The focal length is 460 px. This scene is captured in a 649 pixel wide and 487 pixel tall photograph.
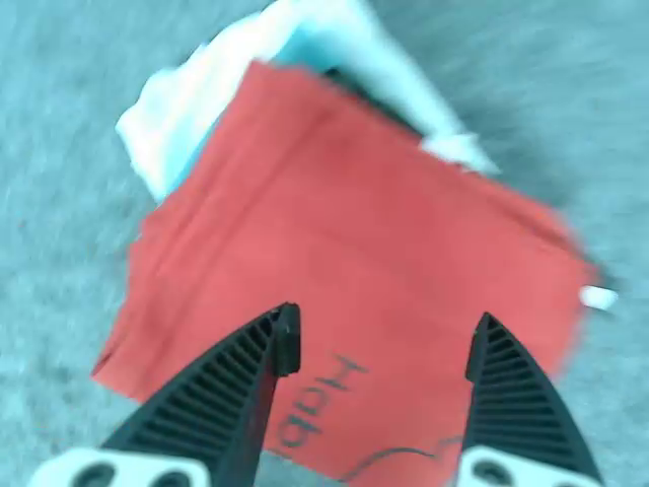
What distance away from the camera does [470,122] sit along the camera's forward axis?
0.244 meters

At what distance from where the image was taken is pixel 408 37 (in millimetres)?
240

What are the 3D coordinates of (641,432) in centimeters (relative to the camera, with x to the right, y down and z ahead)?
(18.1, 11.0, 25.8)

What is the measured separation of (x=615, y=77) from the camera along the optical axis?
9.40 inches

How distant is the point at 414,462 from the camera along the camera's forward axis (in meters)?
0.202

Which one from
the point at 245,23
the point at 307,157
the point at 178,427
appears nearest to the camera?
the point at 178,427

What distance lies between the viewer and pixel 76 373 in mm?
263

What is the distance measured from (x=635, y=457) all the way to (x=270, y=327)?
258 mm

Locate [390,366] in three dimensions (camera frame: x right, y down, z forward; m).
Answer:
(0.030, 0.055, 0.196)

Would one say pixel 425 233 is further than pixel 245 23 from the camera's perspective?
No

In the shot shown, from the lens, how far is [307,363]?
0.196 meters

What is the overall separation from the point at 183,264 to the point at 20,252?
13.4 cm

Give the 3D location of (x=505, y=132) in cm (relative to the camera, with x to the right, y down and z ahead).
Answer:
(9.8, -5.5, 24.4)

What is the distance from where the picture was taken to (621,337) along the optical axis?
0.829 ft

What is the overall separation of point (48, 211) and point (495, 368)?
0.246 m

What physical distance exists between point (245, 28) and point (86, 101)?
0.095m

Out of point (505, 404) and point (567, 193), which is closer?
point (505, 404)

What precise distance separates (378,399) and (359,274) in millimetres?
56

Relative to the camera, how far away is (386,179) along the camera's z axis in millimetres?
184

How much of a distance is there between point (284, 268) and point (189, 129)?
0.321 feet

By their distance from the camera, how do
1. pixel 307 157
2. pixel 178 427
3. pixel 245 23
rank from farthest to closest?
pixel 245 23 → pixel 307 157 → pixel 178 427

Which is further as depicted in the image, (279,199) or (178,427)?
(279,199)

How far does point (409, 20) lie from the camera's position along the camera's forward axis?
0.239 meters
